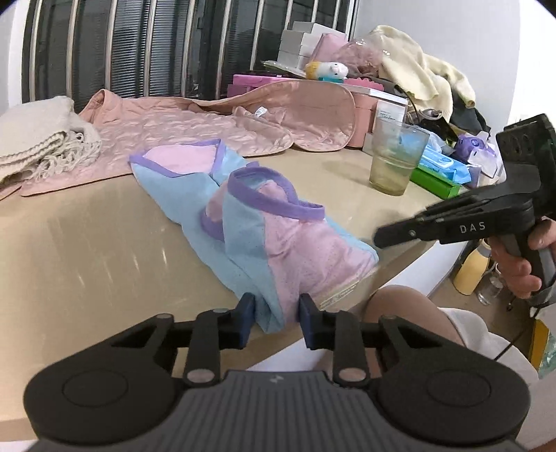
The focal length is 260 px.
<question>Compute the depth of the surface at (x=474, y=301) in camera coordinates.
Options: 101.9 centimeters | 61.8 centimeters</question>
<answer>101.9 centimeters</answer>
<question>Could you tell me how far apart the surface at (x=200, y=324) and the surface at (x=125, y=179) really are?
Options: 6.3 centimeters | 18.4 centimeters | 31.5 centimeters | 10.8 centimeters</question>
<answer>31.5 centimeters</answer>
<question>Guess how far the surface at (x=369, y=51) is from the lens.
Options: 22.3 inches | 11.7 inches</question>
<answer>22.3 inches</answer>
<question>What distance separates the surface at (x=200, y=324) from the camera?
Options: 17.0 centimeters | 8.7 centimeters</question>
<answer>8.7 centimeters</answer>
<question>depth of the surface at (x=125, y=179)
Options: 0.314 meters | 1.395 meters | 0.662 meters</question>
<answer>0.314 meters</answer>
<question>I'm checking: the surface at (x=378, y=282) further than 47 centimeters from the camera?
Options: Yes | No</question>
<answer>No</answer>
